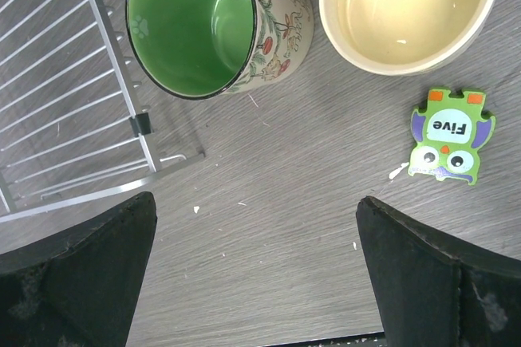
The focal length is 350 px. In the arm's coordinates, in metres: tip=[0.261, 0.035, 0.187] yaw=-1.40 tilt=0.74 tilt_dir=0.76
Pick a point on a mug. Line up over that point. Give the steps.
Mug: pixel (220, 16)
Spot straight below the gripper: (349, 131)
Gap right in the image ≈ -0.121 m
Gap up in the image ≈ 0.098 m
Image right, in the arm's axes = (cos(yaw), sin(yaw)) = (cos(-1.40), sin(-1.40)) = (0.170, -0.985)
Image up, in the arm's axes = (-sin(yaw), cos(yaw)) = (0.985, 0.170)
Move = gap right × image right + gap up × image up = -0.121 × (0.170, -0.985) + 0.098 × (0.985, 0.170) = (0.076, 0.136) m
New position = tip + move = (0.261, 0.035) + (0.076, 0.136) = (0.337, 0.171) m
Distance to move = √(0.076² + 0.136²) = 0.156 m
Already lined up (within 0.02 m)? 0.156 ≥ 0.02, so no
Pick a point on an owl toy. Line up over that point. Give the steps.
Owl toy: pixel (453, 127)
Spot straight below the gripper: (349, 131)
Gap right in the image ≈ 0.079 m
Gap up in the image ≈ 0.013 m
Image right, in the arm's axes = (cos(yaw), sin(yaw)) = (cos(-1.40), sin(-1.40)) = (0.170, -0.985)
Image up, in the arm's axes = (-sin(yaw), cos(yaw)) = (0.985, 0.170)
Move = gap right × image right + gap up × image up = 0.079 × (0.170, -0.985) + 0.013 × (0.985, 0.170) = (0.026, -0.076) m
New position = tip + move = (0.261, 0.035) + (0.026, -0.076) = (0.287, -0.041) m
Distance to move = √(0.026² + (-0.076)²) = 0.080 m
Already lined up (within 0.02 m)? 0.080 ≥ 0.02, so no
